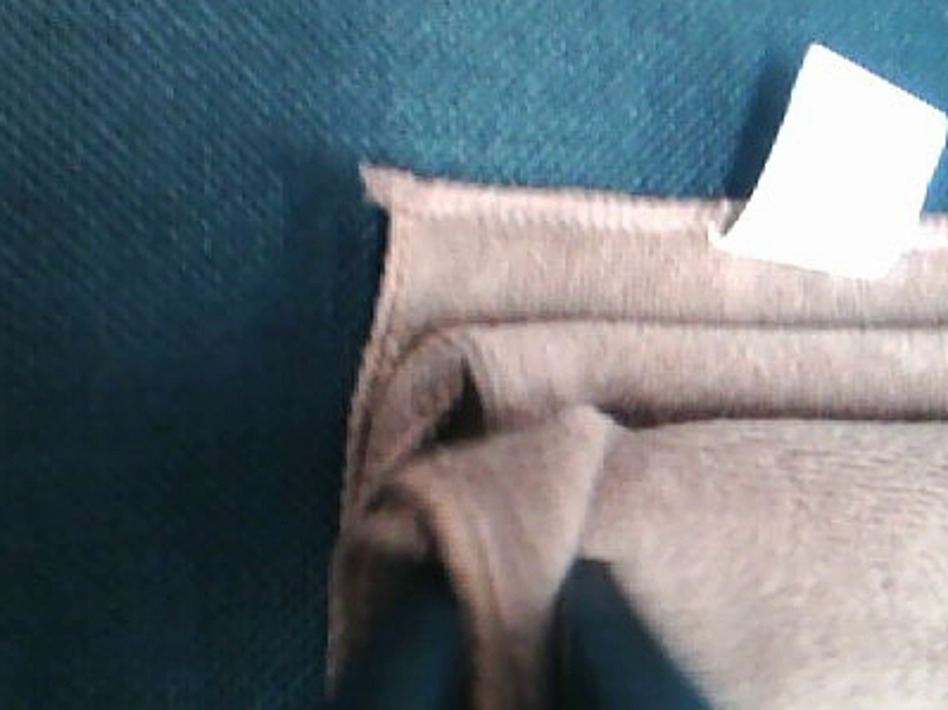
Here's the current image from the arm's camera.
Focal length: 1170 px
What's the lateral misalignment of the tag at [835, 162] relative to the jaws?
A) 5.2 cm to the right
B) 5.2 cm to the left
A

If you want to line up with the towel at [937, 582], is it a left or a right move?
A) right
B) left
A

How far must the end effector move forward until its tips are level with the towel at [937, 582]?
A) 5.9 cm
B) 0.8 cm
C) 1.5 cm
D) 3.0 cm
D

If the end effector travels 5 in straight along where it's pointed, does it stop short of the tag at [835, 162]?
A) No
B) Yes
A

